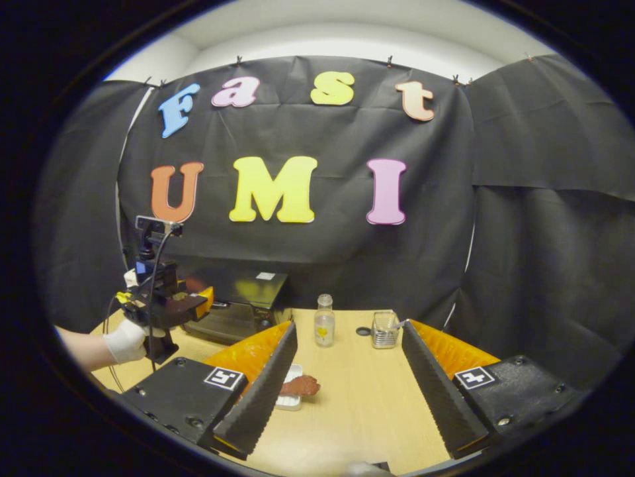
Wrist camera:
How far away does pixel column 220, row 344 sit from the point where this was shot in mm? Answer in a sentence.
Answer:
That's 527 mm.
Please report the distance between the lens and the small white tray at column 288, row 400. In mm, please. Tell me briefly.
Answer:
Roughly 328 mm from the viewpoint.
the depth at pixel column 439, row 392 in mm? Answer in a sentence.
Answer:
I'd say 58 mm.
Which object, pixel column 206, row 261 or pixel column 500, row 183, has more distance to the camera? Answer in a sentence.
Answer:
Pixel column 206, row 261 is further away.
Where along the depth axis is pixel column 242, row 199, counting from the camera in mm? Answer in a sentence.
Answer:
It's roughly 837 mm from the lens.
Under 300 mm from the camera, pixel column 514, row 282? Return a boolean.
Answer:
False
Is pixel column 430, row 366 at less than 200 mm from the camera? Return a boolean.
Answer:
True
